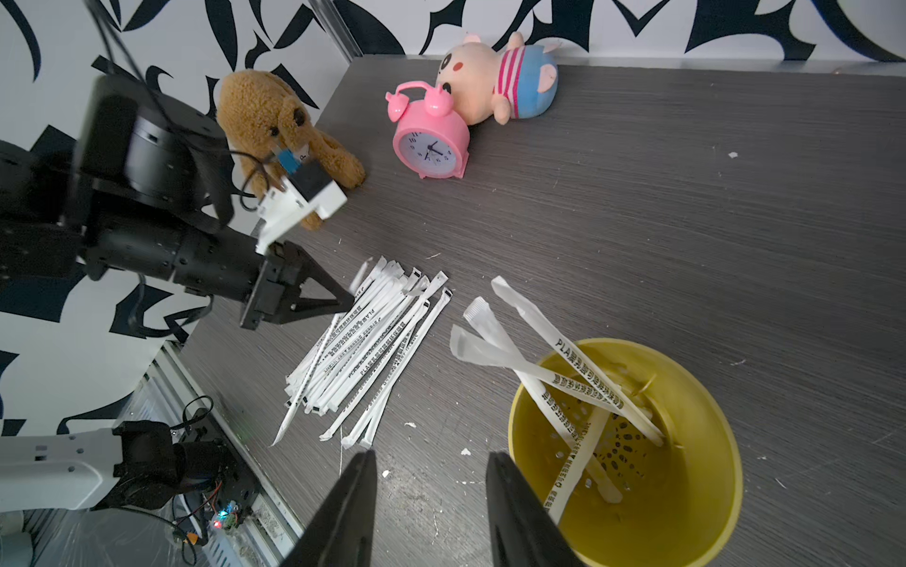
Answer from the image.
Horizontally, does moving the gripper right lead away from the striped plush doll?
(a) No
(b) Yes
a
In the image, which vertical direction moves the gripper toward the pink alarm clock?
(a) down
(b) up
b
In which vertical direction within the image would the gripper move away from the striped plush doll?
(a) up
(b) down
b
